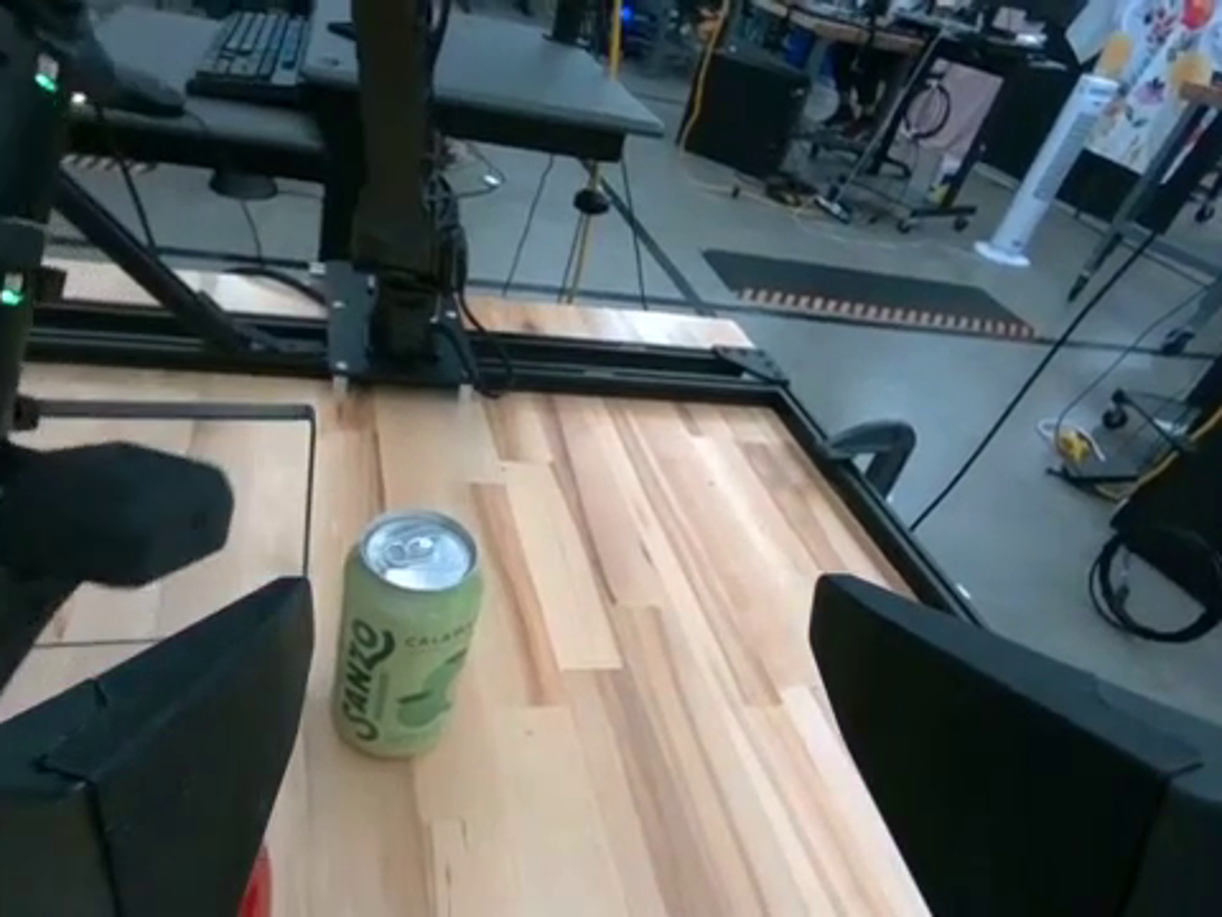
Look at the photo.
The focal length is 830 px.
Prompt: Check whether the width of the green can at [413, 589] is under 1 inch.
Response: no

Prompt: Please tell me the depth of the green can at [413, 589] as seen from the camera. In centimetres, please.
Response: 35.7 centimetres

